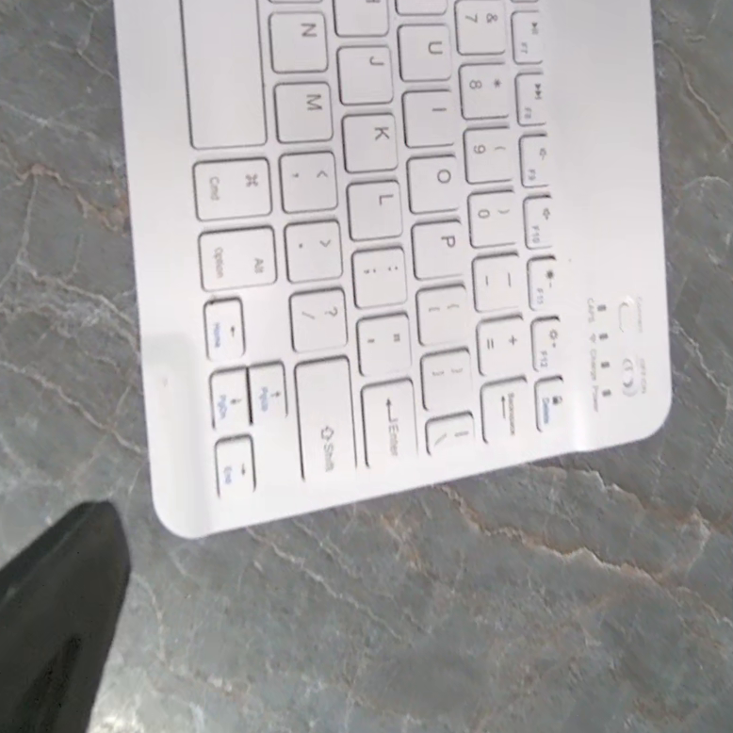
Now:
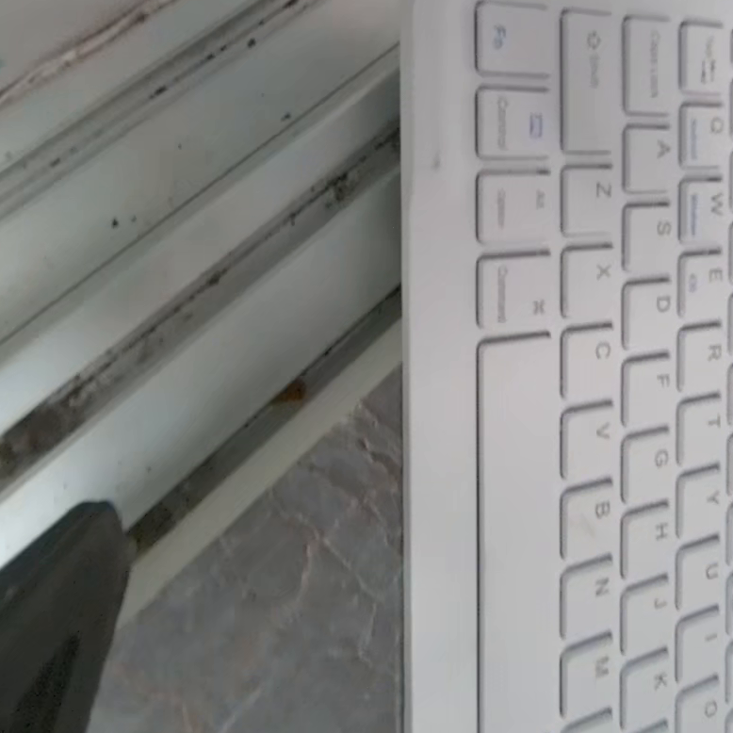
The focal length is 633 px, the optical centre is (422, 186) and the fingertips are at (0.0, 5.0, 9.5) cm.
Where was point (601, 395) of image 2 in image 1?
out of view
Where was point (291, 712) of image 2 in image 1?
[16, 86]
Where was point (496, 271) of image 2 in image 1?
out of view
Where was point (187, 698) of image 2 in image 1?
out of view
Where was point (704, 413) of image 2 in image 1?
out of view
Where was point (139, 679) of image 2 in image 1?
out of view
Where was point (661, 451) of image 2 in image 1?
out of view
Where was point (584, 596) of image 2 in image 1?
[291, 34]
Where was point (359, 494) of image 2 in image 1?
out of view
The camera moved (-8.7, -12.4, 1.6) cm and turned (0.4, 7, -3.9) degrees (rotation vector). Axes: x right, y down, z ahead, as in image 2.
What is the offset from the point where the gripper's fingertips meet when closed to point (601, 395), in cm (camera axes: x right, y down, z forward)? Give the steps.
In image 1: out of view, so can't triangulate
Estimated depth ≈ 14.4 cm
Right of the camera ≈ 4.1 cm
Down from the camera ≈ 4.5 cm
From the fingertips = (right, down, depth) − fingertips = (4.1, 4.5, 14.4) − (0.0, 5.0, 9.5) = (4.1, -0.5, 4.9) cm
If I closed now, would that point be between the fingertips? no
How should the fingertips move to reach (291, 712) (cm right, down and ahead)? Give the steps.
In image 1: (16, 86)
Lens distortion: small
With the camera's turn undone = (16, 86) rotated by (-0.4, -7, 3.9) degrees = (-94, 49)
Parallax in y = 49 − 712 = -663 px
Pixels from centre = 49 − 186 = -137 px
Depth = (focal length × move down − pixels from centre × move ahead) ÷ parallax = (633 × (-12.4) − (-137) × 1.6) ÷ (-663) = (-7849.2 − (-219.2)) ÷ (-663) = -7630 ÷ (-663) = 11.5 cm
Right of the camera ≈ -2.4 cm
Down from the camera ≈ 9.0 cm
From the fingertips = (right, down, depth) − fingertips = (-2.4, 9.0, 11.5) − (0.0, 5.0, 9.5) = (-2.4, 4.0, 2.0) cm
If I closed now, would that point be between the fingertips? no
